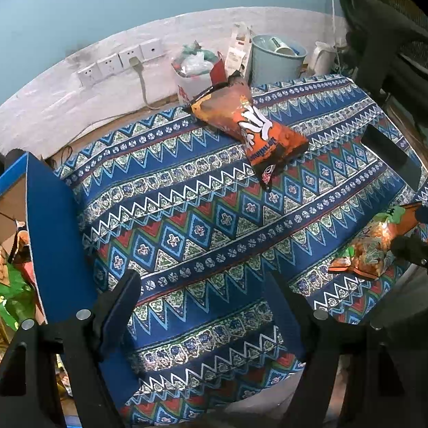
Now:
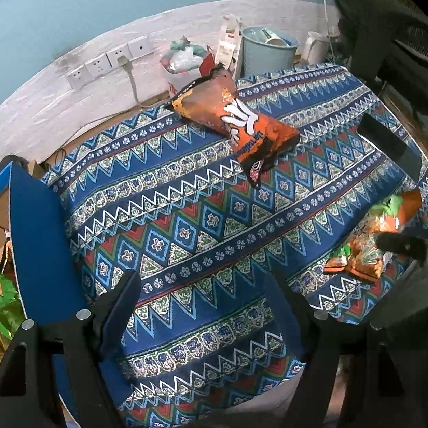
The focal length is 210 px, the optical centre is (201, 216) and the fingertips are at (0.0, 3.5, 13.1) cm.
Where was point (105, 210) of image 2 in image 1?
[121, 205]
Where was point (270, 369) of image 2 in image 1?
[278, 362]
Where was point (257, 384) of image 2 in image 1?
[266, 376]
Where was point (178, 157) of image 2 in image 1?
[193, 158]
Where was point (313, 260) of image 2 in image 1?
[318, 259]
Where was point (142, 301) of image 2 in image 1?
[157, 294]
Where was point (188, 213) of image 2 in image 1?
[202, 211]
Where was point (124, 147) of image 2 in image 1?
[140, 146]
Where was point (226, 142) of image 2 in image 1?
[239, 146]
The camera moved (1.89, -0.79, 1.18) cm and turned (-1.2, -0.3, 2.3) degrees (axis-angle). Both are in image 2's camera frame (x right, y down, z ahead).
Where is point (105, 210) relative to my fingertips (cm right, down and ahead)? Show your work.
In image 1: (121, 205)
Lens distortion: too large to triangulate
Depth by eye ~ 24.3 cm
Right of the camera ~ -12.0 cm
Down from the camera ~ -0.7 cm
Offset = (right, down, depth) - fingertips = (-12.0, -0.7, 24.3) - (0.0, 3.5, 13.1) = (-12.0, -4.2, 11.2) cm
Is that point where the fingertips would close? no
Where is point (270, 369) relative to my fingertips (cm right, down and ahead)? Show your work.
In image 1: (278, 362)
Lens distortion: too large to triangulate
Depth by eye ~ 16.2 cm
Right of the camera ~ 6.9 cm
Down from the camera ~ 15.5 cm
Offset = (right, down, depth) - fingertips = (6.9, 15.5, 16.2) - (0.0, 3.5, 13.1) = (6.9, 12.0, 3.1) cm
Is that point where the fingertips would close? no
